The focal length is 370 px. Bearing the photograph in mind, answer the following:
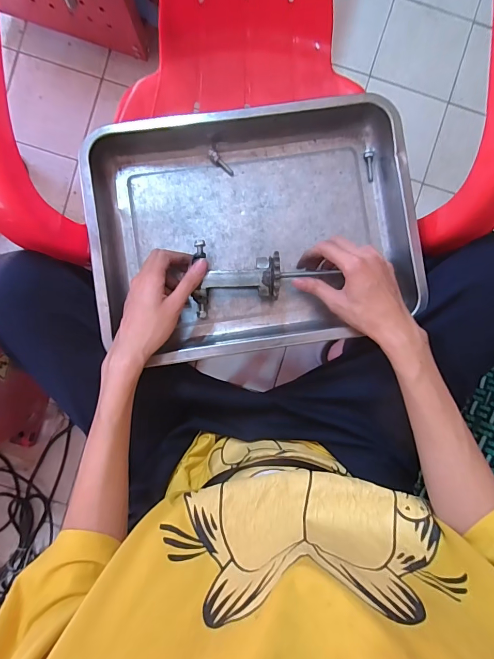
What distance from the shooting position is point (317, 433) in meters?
0.500

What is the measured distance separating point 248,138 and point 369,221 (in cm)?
19.5

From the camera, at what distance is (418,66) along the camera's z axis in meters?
0.903

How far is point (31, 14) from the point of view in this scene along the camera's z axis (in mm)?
778

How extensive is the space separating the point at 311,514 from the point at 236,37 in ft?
1.962

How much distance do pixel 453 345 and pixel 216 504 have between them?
0.318 m

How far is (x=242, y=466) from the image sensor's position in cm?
45.8

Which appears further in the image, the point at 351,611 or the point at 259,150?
the point at 259,150

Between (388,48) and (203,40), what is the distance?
64.6 cm

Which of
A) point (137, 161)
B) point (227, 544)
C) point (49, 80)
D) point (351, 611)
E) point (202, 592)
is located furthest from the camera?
point (49, 80)

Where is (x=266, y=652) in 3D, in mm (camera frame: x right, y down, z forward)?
(11, 184, 210)

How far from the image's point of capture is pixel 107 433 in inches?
14.58

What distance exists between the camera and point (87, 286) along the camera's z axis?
43.1 centimetres

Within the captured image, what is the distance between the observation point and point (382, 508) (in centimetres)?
38.0

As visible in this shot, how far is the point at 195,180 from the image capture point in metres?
0.487

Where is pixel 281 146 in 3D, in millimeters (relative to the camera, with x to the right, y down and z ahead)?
(46, -243, 489)

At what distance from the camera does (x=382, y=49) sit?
892 mm

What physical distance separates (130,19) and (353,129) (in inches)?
21.55

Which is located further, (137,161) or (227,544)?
(137,161)

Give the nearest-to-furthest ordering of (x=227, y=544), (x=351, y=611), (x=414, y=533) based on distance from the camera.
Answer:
1. (x=351, y=611)
2. (x=227, y=544)
3. (x=414, y=533)

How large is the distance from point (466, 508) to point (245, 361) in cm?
59.8

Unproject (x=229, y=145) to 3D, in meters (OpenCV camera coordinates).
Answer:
(-0.023, -0.248, 0.495)

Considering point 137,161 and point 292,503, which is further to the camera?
point 137,161
